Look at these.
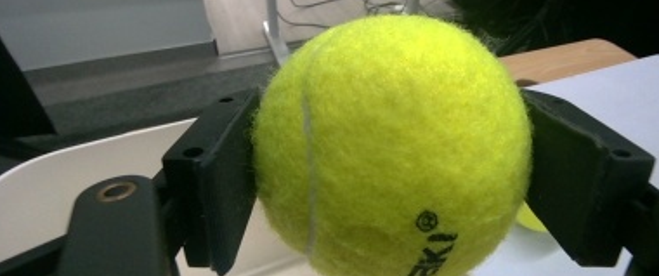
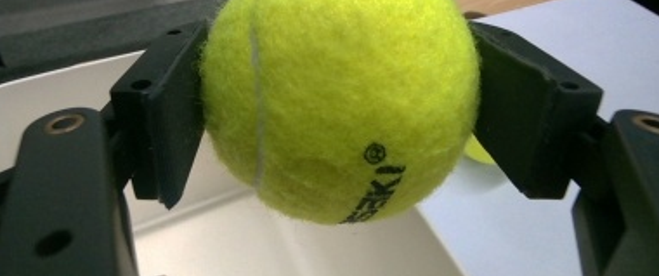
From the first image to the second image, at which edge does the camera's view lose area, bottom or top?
top
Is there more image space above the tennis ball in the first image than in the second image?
yes
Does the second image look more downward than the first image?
yes
